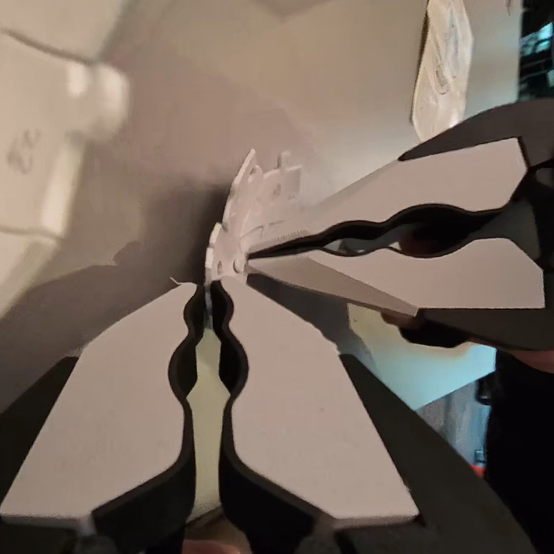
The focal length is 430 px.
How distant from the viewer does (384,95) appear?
1.037 ft

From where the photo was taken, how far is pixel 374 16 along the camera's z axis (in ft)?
0.980

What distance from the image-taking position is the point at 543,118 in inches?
6.92

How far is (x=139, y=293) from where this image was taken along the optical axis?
5.12 inches

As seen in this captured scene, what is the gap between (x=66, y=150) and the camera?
0.150 ft

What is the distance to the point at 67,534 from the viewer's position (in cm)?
5.3

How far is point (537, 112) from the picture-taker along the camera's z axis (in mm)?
176

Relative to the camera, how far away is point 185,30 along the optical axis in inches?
5.97

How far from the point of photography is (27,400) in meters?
0.073
